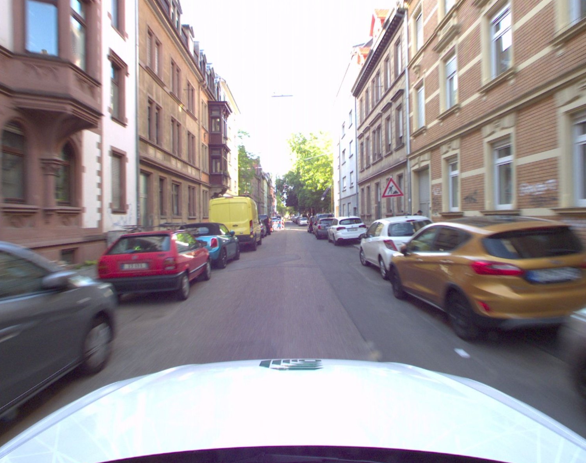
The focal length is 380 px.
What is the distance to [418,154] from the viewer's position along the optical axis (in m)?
16.5

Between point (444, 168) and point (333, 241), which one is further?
point (333, 241)

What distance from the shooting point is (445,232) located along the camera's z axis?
5.39 m

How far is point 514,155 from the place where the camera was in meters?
9.76

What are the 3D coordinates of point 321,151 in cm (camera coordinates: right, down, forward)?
(381, -1071, 5076)

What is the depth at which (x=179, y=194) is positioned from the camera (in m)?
22.0

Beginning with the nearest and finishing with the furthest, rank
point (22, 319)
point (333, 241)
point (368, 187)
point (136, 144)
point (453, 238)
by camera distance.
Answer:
point (22, 319), point (453, 238), point (136, 144), point (333, 241), point (368, 187)

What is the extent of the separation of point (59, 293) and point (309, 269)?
8.14m

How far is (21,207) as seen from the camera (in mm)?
8399

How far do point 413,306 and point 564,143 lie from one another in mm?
5017

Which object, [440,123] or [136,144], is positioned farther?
[136,144]

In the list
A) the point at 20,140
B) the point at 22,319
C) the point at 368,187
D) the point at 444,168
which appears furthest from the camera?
the point at 368,187

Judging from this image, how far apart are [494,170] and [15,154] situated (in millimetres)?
12547

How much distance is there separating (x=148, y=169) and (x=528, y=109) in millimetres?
14275

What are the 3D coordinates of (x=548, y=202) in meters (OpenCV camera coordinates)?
(5.72, -0.65, 8.57)

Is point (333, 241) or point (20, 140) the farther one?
point (333, 241)

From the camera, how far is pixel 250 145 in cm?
5531

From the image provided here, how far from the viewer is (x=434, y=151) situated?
591 inches

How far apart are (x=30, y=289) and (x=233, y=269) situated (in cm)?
814

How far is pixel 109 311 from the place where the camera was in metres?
4.19

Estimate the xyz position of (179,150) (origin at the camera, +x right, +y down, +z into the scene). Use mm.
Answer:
(-6672, -4750, 21938)

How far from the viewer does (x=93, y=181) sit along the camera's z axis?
11.7 meters

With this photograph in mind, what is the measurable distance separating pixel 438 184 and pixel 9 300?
14440 mm
